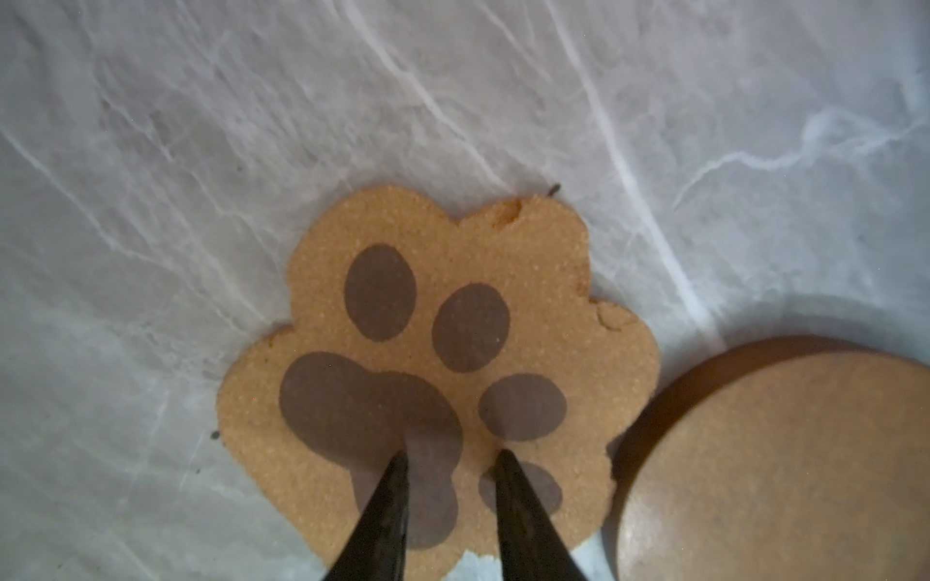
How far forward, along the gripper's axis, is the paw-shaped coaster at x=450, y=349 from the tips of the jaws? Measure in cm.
1.3 centimetres
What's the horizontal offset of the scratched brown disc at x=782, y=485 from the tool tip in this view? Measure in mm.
Right 92 millimetres
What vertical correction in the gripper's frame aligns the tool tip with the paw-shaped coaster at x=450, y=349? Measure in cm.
Up 3.1 centimetres
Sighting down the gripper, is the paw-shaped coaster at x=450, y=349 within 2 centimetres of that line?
No
